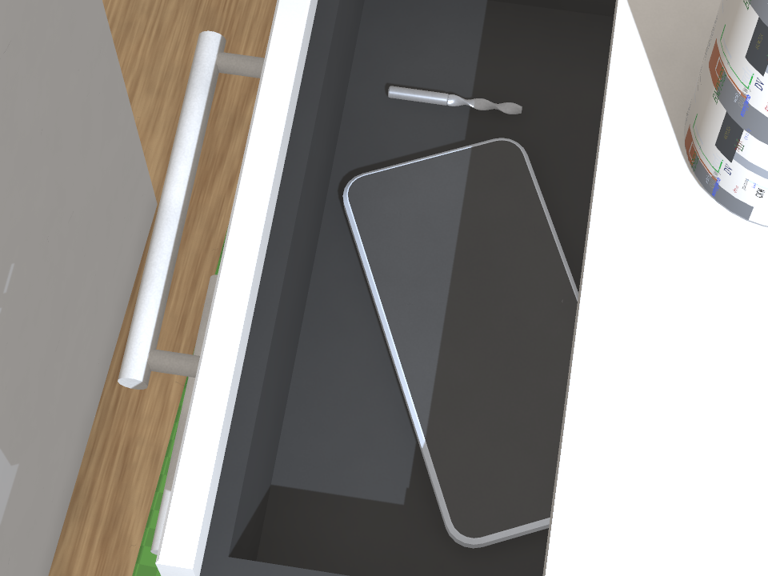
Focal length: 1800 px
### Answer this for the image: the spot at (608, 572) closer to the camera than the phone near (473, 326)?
Yes

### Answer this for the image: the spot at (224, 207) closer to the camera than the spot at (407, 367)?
No

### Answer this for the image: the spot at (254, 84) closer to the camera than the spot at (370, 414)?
No

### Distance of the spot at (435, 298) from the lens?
69.7 centimetres

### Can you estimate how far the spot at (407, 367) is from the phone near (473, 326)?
3.0 centimetres

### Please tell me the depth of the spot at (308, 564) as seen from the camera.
66.3 centimetres

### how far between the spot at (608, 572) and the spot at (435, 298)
18.0 centimetres

